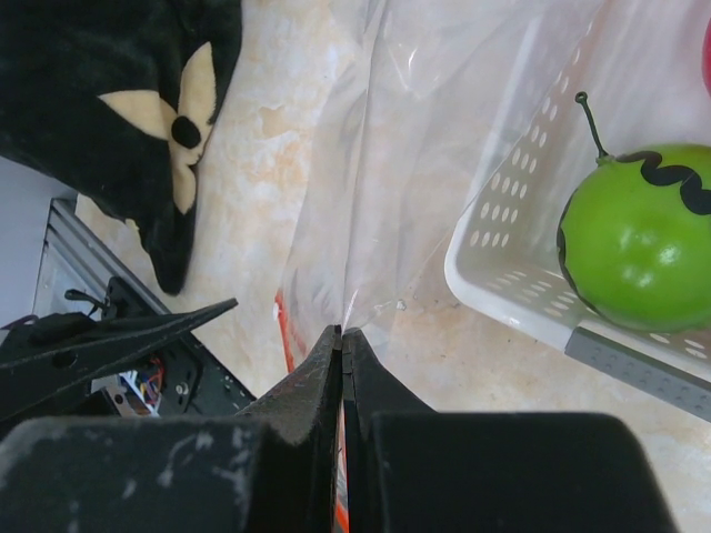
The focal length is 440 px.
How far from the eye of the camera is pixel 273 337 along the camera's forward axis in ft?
1.33

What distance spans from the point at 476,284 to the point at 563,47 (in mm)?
125

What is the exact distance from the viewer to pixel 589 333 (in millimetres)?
185

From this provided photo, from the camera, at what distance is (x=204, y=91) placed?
41.1 cm

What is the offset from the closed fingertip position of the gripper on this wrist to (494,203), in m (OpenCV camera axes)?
(0.075, -0.054, 0.072)

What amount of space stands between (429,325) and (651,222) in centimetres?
17.0

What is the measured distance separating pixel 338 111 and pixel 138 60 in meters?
0.19

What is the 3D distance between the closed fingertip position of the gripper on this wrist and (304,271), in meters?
0.24

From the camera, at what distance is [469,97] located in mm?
289

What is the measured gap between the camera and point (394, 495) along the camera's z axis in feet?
0.10

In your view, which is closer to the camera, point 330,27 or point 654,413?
point 654,413

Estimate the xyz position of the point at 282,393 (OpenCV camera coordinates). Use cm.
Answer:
(-1.4, 2.4, 8.5)

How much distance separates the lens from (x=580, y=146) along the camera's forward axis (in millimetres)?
249

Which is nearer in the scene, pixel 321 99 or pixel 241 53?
pixel 321 99

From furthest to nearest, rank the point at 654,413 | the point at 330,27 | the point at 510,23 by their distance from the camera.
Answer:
the point at 330,27 > the point at 510,23 > the point at 654,413

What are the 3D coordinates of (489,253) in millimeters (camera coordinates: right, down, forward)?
(74, -9, 241)

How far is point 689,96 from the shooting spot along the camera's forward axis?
220 millimetres

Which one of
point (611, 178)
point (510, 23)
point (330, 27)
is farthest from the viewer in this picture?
point (330, 27)

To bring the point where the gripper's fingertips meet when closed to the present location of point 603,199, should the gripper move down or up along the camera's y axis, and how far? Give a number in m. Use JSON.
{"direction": "up", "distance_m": 0.050}

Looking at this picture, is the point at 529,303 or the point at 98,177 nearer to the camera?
the point at 529,303

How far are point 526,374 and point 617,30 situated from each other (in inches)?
8.09

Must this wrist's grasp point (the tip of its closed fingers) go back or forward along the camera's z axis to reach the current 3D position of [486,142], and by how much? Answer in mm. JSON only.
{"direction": "forward", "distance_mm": 49}

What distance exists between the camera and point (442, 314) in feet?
1.01

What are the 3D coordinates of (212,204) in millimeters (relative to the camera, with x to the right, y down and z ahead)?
(-146, -67, 443)

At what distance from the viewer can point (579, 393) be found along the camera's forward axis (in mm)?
260

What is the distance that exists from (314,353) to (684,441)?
0.770 ft

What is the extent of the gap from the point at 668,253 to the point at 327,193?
0.25 m
